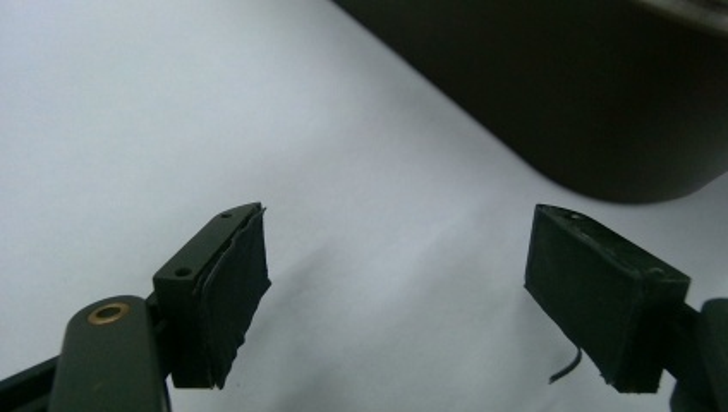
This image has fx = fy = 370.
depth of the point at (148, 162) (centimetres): 14
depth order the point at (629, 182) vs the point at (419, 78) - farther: point at (419, 78)
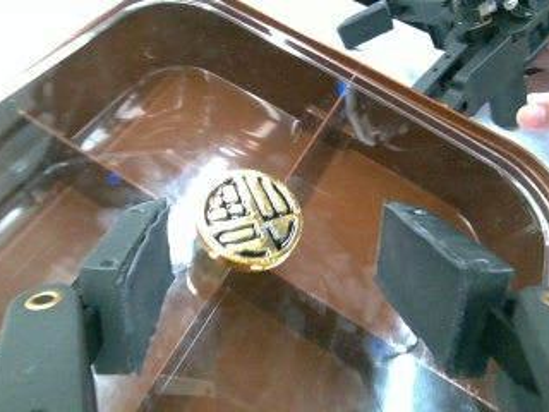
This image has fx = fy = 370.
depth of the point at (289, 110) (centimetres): 25
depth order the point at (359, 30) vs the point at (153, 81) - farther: point at (359, 30)
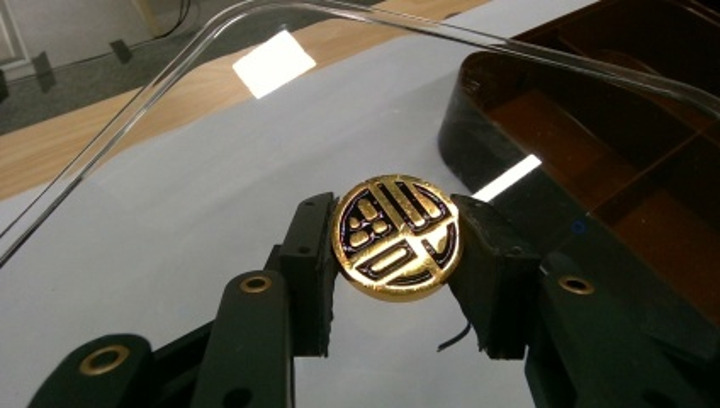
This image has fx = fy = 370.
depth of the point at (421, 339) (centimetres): 21
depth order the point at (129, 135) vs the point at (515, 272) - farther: point at (129, 135)
